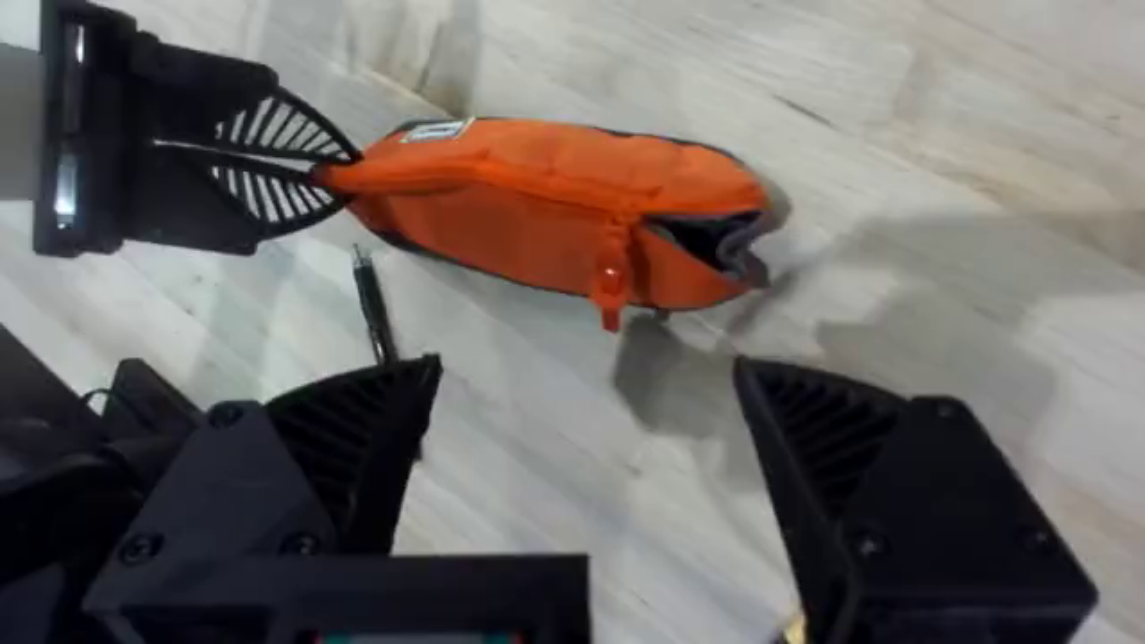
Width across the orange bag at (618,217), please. ~8.1 cm.
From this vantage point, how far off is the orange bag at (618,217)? ~27.1 cm.
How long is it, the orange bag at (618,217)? ~20.6 cm.
